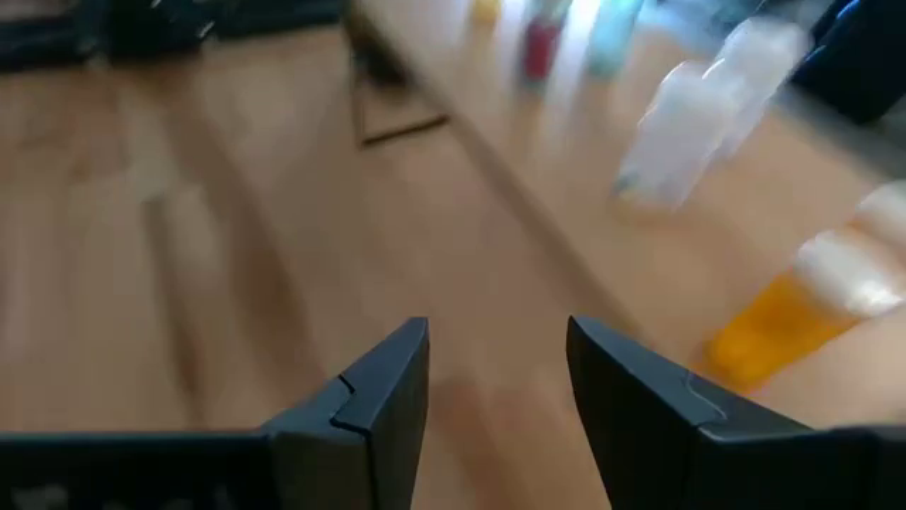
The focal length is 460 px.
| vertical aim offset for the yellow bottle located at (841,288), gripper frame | 1.0 cm up |
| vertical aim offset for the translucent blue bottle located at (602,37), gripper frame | 8.2 cm up |
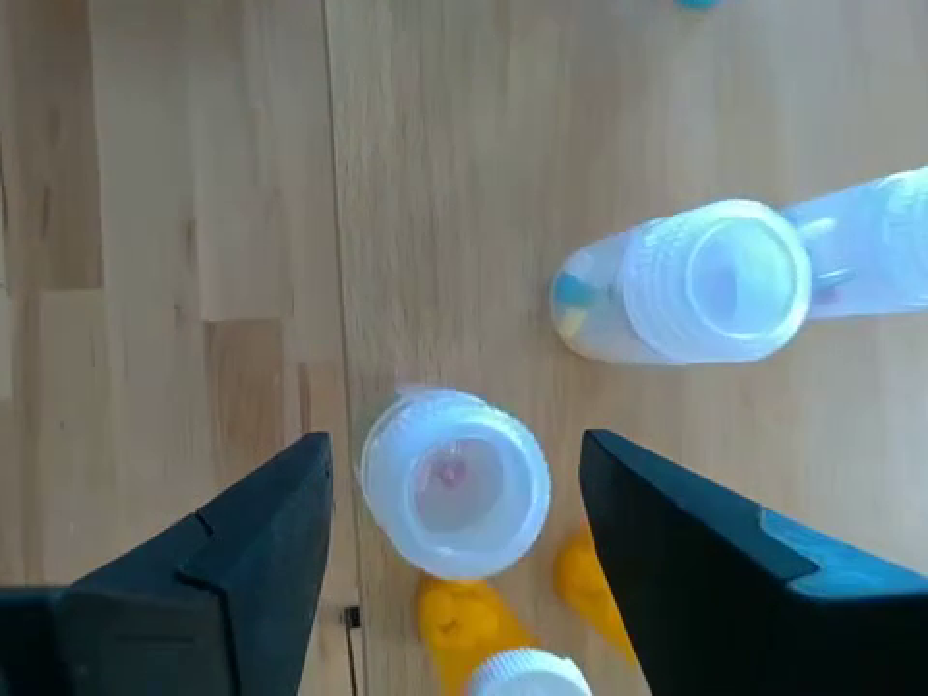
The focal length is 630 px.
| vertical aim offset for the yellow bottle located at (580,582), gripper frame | 6.3 cm down |
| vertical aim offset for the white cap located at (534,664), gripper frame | 3.6 cm down |
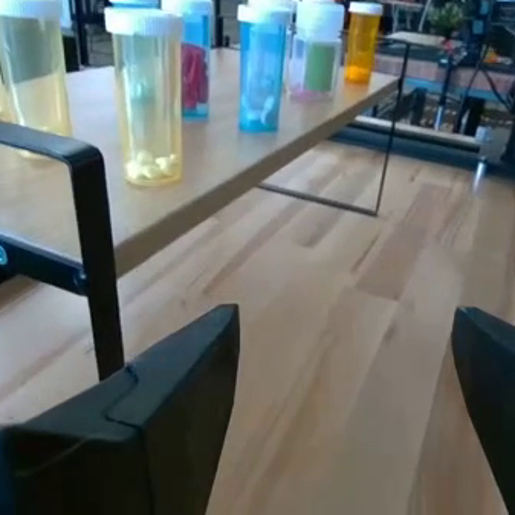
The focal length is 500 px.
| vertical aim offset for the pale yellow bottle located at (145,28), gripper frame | 6.7 cm up |
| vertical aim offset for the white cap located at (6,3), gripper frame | 7.7 cm up |
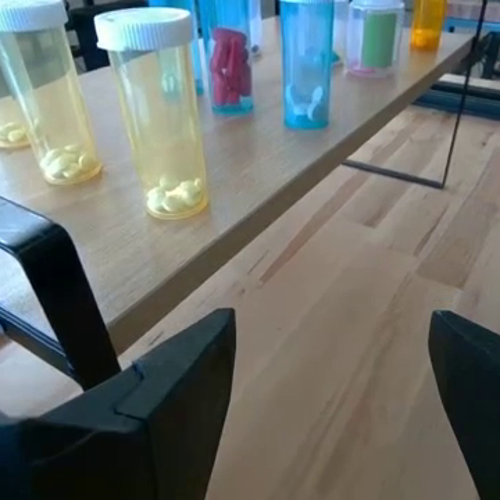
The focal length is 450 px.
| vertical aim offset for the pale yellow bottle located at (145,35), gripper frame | 6.9 cm up |
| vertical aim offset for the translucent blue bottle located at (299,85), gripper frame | 5.8 cm up |
